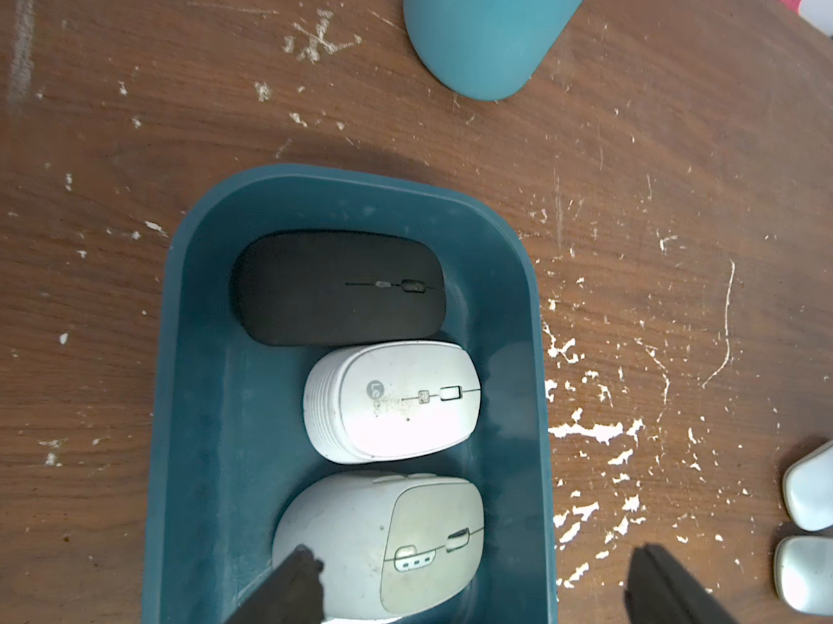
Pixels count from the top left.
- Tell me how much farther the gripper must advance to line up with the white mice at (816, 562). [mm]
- Still 175 millimetres.
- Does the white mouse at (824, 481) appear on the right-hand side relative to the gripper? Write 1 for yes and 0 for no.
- 1
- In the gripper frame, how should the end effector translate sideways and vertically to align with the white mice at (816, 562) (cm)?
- Move 29.1 centimetres right and 23.9 centimetres down.
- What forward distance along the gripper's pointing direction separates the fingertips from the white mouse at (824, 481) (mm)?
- 216 millimetres ahead.
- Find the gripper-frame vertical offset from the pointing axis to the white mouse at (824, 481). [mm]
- Shift 196 millimetres down.
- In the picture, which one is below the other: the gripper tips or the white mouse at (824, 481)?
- In the picture, the gripper tips are below the white mouse at (824, 481).
